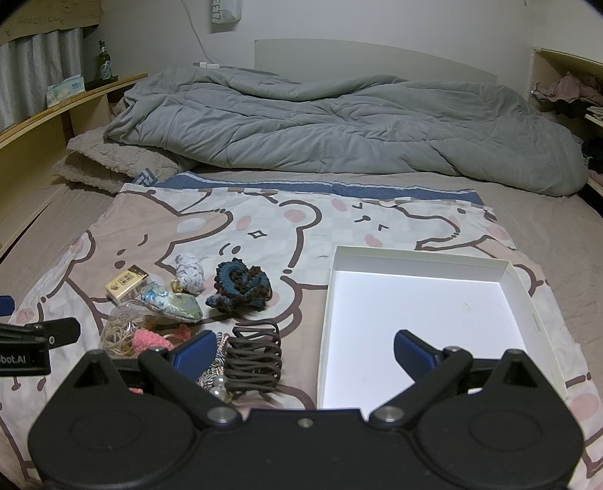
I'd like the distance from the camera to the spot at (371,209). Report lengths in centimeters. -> ~61.0 centimeters.
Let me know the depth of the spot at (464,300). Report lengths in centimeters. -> ~39.5 centimeters.
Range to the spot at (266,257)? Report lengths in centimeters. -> ~48.7 centimeters.
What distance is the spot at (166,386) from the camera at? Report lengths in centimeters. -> ~6.2 centimeters.
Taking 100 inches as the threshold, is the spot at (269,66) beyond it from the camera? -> No.
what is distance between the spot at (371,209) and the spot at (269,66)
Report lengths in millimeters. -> ~913 millimeters.
